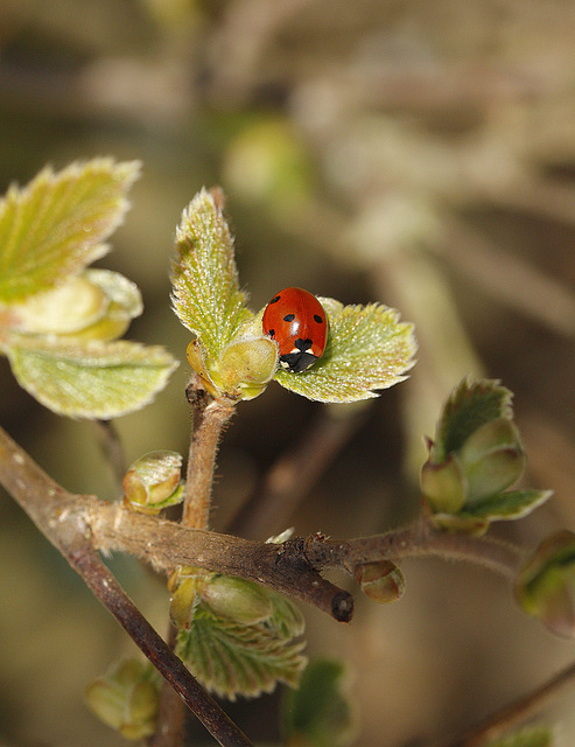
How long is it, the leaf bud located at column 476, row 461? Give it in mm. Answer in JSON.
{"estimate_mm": 11}
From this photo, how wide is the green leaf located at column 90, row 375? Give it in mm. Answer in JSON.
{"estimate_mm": 6}
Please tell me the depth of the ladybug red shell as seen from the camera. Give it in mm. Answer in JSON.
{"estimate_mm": 100}
